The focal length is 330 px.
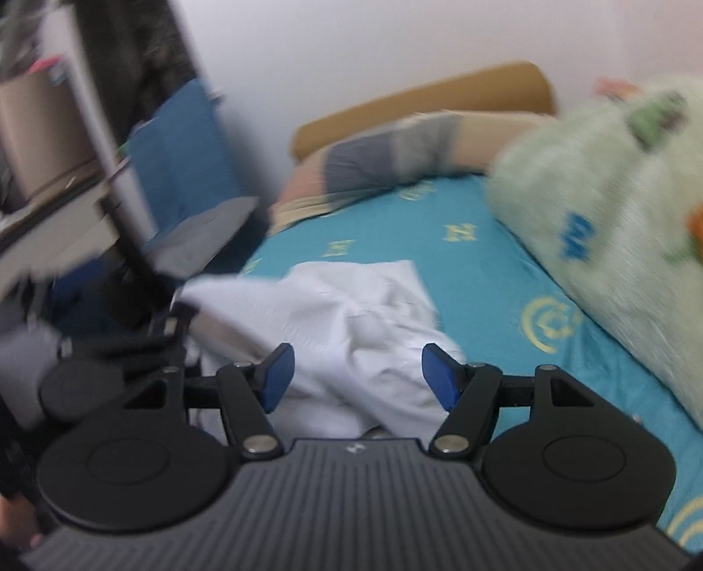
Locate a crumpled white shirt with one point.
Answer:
[351,316]

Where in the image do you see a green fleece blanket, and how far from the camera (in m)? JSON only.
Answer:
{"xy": [615, 197], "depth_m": 0.225}

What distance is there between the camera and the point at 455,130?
1.937 feet

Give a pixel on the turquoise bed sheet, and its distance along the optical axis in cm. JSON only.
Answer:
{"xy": [475, 272], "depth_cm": 36.8}

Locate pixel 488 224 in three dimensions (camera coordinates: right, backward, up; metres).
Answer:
(0.191, -0.446, 0.070)

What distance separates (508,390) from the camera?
84 mm

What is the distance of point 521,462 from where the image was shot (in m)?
0.05

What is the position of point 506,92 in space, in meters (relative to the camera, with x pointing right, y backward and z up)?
(0.418, -0.750, 0.507)

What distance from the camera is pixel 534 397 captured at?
2.78 inches

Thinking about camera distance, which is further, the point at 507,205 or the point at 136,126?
the point at 136,126

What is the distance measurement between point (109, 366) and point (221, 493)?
0.12m

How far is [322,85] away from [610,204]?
100.1 cm

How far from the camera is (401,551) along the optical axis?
3.2 cm

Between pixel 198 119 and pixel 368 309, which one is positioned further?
pixel 198 119

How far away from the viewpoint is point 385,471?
50mm

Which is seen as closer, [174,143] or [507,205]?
[507,205]

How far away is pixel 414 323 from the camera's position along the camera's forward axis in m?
0.28

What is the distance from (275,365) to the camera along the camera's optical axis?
106 mm

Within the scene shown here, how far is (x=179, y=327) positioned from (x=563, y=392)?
173mm

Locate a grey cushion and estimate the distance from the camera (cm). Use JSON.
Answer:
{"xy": [197, 237], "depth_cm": 87.0}

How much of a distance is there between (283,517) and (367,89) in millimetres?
1113
